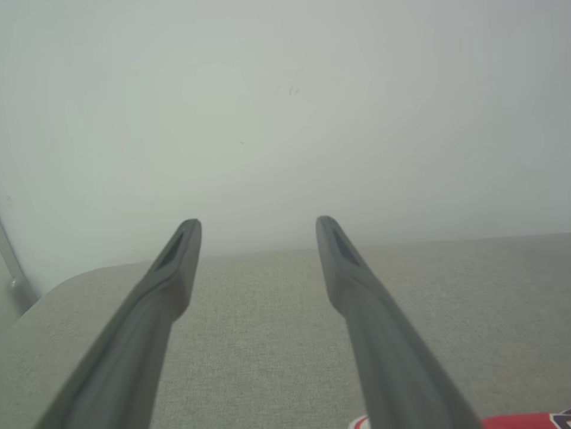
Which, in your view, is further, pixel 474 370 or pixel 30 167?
pixel 30 167

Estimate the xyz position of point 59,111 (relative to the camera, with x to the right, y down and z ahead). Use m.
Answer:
(-0.439, -0.201, 0.534)

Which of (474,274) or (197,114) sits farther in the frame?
(197,114)

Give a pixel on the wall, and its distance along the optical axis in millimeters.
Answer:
[274,118], 572 millimeters

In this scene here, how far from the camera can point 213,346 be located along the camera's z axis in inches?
12.02

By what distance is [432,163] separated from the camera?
2.082ft

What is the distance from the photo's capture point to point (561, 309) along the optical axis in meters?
0.332

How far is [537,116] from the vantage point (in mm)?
612

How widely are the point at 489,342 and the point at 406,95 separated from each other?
0.458 metres

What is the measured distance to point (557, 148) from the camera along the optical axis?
2.116ft

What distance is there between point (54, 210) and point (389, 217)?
29.69 inches

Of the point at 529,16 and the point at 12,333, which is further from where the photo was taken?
the point at 529,16

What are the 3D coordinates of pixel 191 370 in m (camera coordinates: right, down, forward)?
(-0.089, 0.150, 0.278)

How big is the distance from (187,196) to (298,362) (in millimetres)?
447

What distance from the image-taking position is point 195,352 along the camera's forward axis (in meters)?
0.299

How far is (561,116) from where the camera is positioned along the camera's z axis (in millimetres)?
616

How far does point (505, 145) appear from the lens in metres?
0.632

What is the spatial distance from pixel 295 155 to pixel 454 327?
1.341 ft
